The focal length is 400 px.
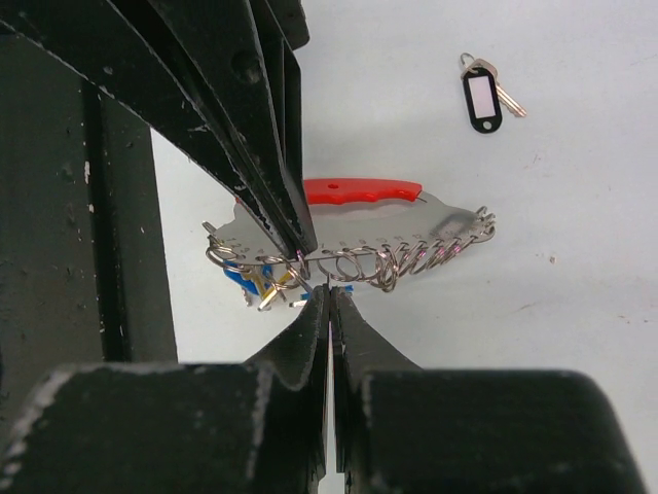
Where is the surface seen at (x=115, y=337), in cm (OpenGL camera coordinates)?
(-14.0, -5.6, -25.5)

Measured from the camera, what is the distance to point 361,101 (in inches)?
10.95

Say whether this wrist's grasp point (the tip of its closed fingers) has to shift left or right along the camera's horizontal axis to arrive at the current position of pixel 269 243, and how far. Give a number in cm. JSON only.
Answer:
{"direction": "left", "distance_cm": 2.7}

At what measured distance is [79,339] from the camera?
0.24 m

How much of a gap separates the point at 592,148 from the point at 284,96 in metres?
0.24

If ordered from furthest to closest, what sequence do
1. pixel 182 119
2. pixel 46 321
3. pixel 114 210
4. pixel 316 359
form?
pixel 114 210, pixel 46 321, pixel 182 119, pixel 316 359

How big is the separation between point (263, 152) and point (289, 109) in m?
0.04

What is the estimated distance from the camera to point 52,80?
0.879 feet

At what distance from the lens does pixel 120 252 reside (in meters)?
0.27

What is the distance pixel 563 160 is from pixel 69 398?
313mm

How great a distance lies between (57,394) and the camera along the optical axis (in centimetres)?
3.3

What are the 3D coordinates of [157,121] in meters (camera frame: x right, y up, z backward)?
(-0.050, 0.036, -0.113)

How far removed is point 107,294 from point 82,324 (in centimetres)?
2.3

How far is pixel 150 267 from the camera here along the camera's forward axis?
26.4 centimetres

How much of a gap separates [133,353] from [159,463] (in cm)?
26.0

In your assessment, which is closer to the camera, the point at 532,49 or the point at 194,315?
the point at 194,315

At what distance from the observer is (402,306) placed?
10.04 inches

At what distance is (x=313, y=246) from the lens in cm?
16.2

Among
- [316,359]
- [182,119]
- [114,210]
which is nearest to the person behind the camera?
[316,359]

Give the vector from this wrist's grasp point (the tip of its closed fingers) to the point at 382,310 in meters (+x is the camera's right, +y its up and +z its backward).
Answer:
(0.032, -0.021, -0.105)

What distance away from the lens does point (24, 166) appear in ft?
0.84

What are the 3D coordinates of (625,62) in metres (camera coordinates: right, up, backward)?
(0.214, 0.138, -0.292)

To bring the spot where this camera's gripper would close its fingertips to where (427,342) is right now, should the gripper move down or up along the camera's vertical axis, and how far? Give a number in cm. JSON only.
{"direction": "down", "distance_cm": 4.1}

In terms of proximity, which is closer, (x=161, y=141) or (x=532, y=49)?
(x=161, y=141)

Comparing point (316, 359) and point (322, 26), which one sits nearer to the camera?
point (316, 359)

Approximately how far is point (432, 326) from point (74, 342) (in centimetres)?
22.1

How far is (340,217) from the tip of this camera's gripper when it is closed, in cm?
11.4
